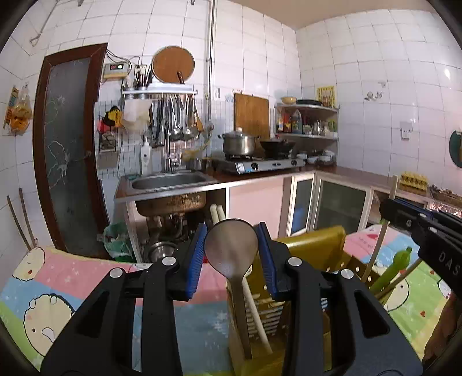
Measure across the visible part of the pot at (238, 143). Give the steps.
Real size ≈ 22.8 cm
Edges: (223, 141), (255, 142)
Size in pixels = √((255 − 223)² + (142 − 141)²) = 32 px
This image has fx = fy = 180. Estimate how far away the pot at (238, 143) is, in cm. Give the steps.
Distance = focal length × real size ÷ size in pixels = 180 × 22.8 ÷ 32 = 128.2 cm
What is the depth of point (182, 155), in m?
1.355
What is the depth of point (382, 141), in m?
1.266
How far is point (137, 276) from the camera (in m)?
0.068
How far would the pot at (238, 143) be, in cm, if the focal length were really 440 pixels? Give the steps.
Distance = focal length × real size ÷ size in pixels = 440 × 22.8 ÷ 32 = 313.5 cm
